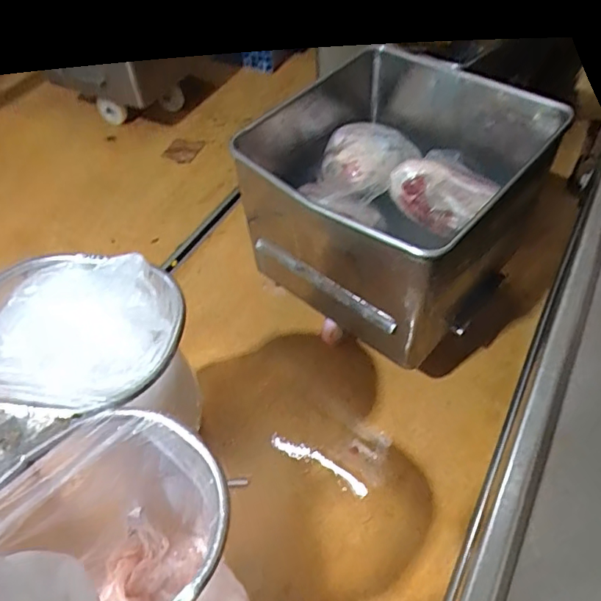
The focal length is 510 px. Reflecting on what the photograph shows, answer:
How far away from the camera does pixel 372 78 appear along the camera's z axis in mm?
1507

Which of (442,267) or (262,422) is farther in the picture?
(262,422)

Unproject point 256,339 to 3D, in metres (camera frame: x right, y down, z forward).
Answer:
(-0.149, 0.132, 1.736)

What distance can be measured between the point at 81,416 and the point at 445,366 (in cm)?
114.7

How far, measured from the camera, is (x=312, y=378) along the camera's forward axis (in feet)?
5.29

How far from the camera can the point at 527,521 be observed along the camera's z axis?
546 mm

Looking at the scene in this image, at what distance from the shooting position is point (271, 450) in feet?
4.97

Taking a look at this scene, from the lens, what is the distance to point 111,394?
2.405 ft

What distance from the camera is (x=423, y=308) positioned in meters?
1.19

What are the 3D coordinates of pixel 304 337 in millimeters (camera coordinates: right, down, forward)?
(14, 125, 1712)

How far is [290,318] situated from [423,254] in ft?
2.55

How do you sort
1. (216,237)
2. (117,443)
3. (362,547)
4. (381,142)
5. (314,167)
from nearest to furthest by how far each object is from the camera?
(117,443), (362,547), (381,142), (314,167), (216,237)

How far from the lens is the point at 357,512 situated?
1338 millimetres

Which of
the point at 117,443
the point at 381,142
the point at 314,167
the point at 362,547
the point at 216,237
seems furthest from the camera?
the point at 216,237

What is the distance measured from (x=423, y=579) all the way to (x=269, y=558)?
0.38m

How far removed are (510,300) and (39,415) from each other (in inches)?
49.69

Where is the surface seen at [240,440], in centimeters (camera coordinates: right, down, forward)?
(-18.1, 42.3, 153.5)

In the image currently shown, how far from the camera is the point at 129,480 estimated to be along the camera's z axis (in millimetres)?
854

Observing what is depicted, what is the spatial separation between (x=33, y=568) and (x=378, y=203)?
45.22 inches

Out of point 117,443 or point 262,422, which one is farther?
point 262,422

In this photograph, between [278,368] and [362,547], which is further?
[278,368]

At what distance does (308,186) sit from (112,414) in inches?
34.15

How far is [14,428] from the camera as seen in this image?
27.83 inches
